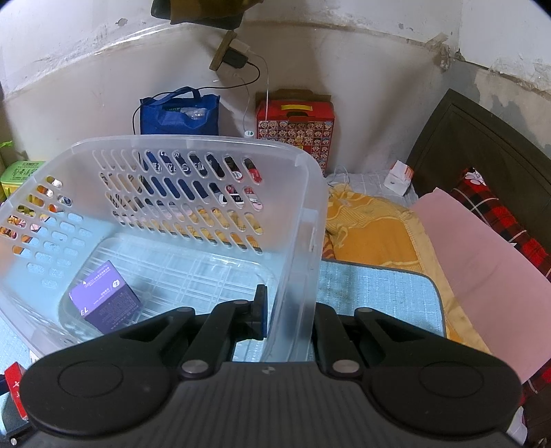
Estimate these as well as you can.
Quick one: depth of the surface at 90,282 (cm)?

16.8 cm

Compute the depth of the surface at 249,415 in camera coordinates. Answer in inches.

1.5 in

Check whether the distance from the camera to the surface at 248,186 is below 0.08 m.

No

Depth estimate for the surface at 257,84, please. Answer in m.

0.733 m

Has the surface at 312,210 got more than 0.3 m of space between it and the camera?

No

